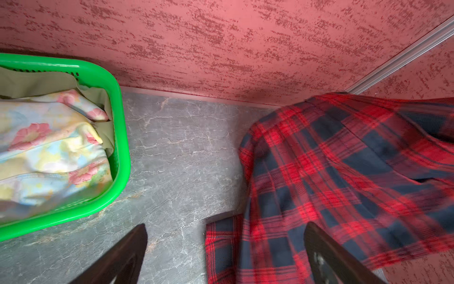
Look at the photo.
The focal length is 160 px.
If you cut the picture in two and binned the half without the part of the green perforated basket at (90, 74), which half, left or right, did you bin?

Right

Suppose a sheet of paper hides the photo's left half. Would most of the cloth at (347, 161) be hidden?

No

